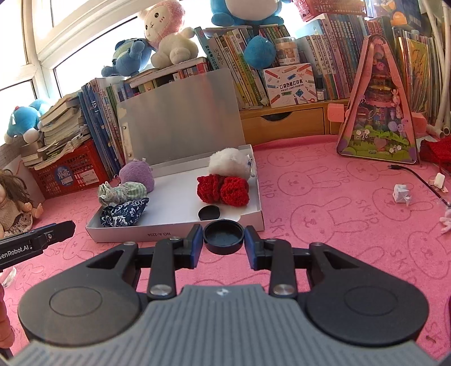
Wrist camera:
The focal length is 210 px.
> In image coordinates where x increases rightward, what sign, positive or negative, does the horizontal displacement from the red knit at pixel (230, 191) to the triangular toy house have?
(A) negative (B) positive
B
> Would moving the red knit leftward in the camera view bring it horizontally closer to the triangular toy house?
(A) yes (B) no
B
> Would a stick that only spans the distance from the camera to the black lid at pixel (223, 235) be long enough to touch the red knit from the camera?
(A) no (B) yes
A
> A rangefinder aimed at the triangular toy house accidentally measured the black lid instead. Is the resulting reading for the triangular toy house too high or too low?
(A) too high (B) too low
B
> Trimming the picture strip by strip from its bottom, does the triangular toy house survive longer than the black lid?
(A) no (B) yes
B
